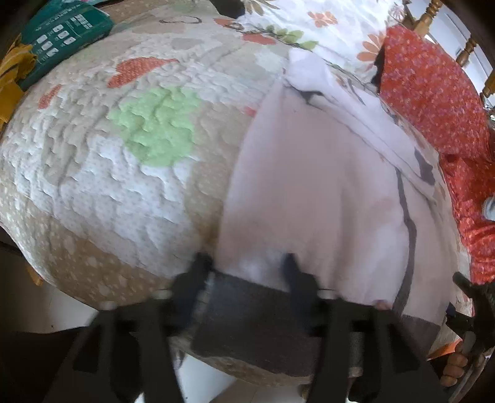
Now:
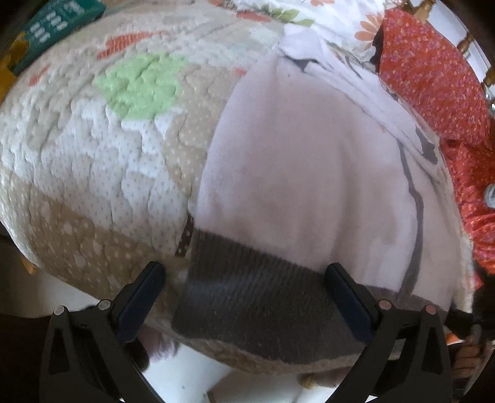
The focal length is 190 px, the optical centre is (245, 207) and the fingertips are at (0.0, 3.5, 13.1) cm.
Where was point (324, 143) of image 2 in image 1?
[326, 185]
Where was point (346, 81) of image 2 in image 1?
[350, 113]
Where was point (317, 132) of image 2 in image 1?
[320, 174]
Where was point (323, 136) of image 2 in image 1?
[325, 178]
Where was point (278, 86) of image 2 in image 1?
[285, 124]
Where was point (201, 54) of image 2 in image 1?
[212, 88]
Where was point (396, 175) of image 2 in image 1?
[392, 207]
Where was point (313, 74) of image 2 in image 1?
[318, 106]
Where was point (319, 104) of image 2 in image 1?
[323, 142]
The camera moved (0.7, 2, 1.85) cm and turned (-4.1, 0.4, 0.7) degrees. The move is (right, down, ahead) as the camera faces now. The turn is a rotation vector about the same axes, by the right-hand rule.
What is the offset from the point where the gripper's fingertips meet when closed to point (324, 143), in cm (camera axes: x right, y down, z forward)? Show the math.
Same point in image 1: (326, 185)
Lens distortion: too large to triangulate
Estimated depth ≈ 13.7 cm
Right of the camera ≈ 6.3 cm
Down from the camera ≈ -5.1 cm
From the fingertips = (right, down, depth) - fingertips = (6.3, -5.1, 13.7) - (0.0, 3.5, 13.1) = (6.3, -8.6, 0.6) cm
Would closing now pinch that exact spot? no
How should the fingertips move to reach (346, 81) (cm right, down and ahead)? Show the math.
Same point in image 1: (350, 113)
Lens distortion: too large to triangulate
Estimated depth ≈ 18.6 cm
Right of the camera ≈ 13.6 cm
Down from the camera ≈ -16.8 cm
From the fingertips = (right, down, depth) - fingertips = (13.6, -16.8, 18.6) - (0.0, 3.5, 13.1) = (13.6, -20.3, 5.5) cm
Would closing now pinch that exact spot? no
